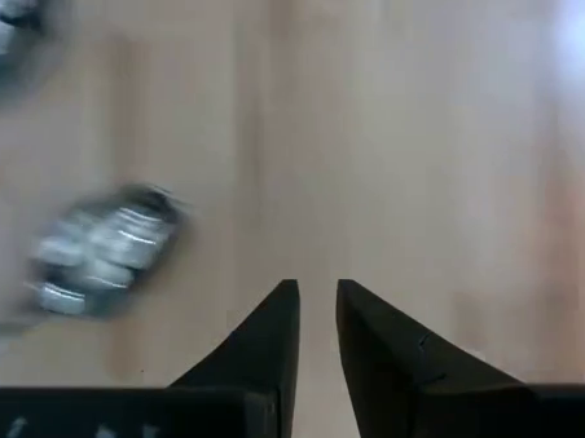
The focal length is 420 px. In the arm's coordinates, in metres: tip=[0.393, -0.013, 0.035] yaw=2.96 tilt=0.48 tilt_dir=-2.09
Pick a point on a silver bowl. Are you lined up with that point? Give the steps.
Silver bowl: pixel (105, 252)
Spot straight below the gripper: (299, 292)
Offset right in the image ≈ -0.059 m
Offset up in the image ≈ 0.012 m
Image right, in the arm's axes = (cos(yaw), sin(yaw)) = (cos(2.96), sin(2.96)) = (-0.984, 0.181)
Image up, in the arm's axes = (-sin(yaw), cos(yaw)) = (-0.181, -0.984)
Move = offset right × image right + offset up × image up = -0.059 × (-0.984, 0.181) + 0.012 × (-0.181, -0.984) = (0.056, -0.022) m
Target = tip + move = (0.393, -0.013) + (0.056, -0.022) = (0.449, -0.035) m
Length of the move = √(0.056² + (-0.022)²) = 0.060 m
Lined up (within 0.02 m)? 0.060 ≥ 0.02, so no
